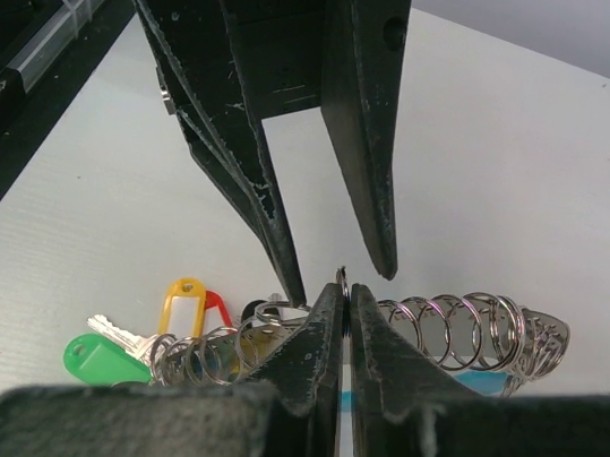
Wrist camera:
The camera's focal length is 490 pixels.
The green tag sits 16.2 cm from the gripper's fingertips.
